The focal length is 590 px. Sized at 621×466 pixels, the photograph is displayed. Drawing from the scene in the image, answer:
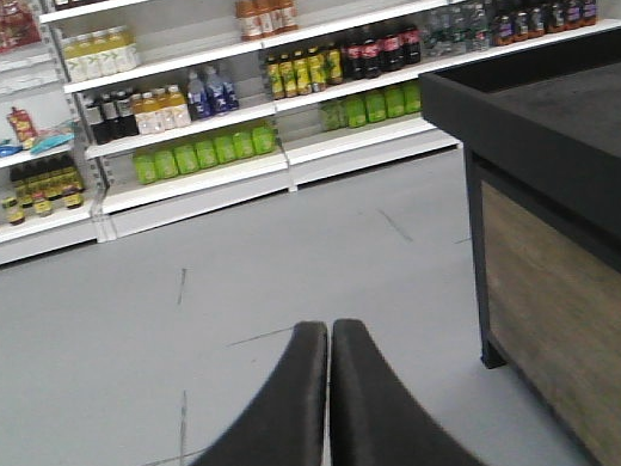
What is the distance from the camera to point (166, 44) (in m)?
2.947

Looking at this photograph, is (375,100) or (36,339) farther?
(375,100)

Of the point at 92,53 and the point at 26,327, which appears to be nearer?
the point at 26,327

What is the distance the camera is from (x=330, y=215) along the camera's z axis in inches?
100.64

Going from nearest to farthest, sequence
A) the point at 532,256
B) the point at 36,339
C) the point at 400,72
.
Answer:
1. the point at 532,256
2. the point at 36,339
3. the point at 400,72

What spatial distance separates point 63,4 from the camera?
8.558 ft

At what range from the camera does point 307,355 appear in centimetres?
10.0

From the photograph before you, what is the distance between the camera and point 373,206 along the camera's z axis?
2551 mm

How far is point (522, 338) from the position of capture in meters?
1.234

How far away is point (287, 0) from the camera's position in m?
2.831

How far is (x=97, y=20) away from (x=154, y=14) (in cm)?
26.6

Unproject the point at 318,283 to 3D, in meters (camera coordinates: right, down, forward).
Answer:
(0.025, 0.177, 2.053)

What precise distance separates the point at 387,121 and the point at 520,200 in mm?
2107

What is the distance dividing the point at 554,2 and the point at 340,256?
1811mm

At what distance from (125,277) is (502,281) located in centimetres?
165.0

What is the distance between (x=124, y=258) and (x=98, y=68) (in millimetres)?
856

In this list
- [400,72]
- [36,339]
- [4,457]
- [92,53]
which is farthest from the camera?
[400,72]

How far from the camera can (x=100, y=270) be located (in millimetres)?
2549

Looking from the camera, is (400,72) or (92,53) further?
(400,72)

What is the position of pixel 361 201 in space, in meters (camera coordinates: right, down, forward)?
(0.225, -0.141, 2.633)

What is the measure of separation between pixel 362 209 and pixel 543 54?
1.359 meters

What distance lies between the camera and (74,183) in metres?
2.962

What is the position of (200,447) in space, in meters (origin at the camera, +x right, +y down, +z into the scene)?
(-0.268, 0.520, 1.463)
